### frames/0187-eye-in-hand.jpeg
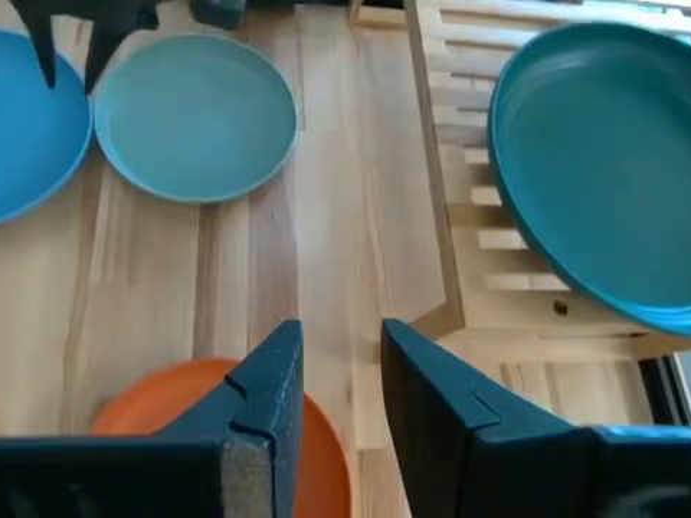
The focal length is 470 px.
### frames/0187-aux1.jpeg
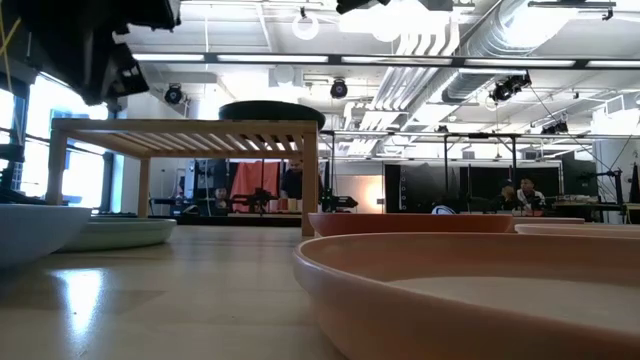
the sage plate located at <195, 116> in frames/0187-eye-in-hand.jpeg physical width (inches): 7
